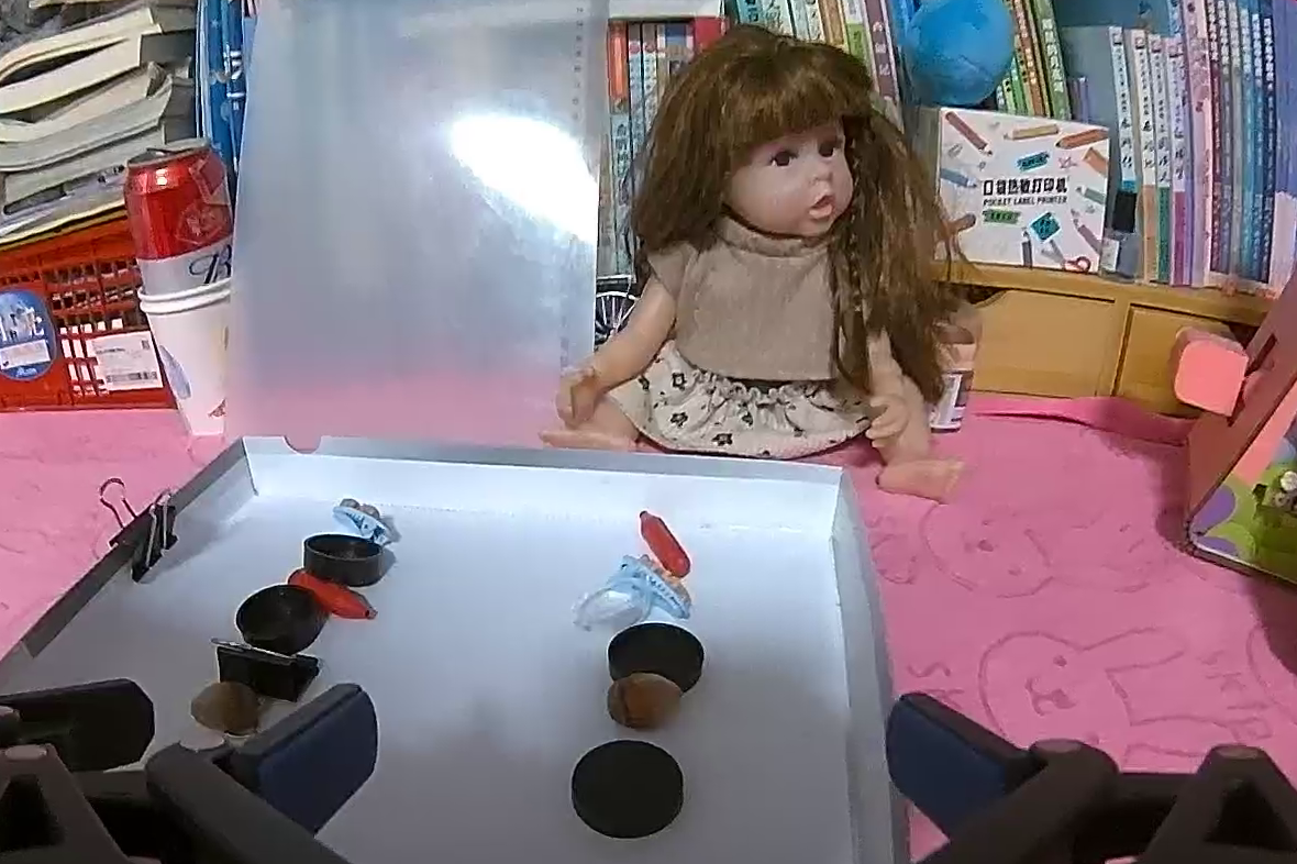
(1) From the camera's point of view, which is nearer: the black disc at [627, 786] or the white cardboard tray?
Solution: black disc
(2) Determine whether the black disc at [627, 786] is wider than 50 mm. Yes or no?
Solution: no
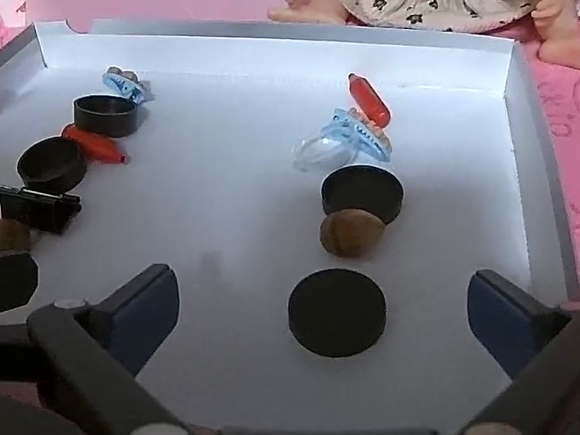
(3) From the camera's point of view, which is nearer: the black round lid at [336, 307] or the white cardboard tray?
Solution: black round lid
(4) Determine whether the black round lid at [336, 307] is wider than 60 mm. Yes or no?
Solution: no
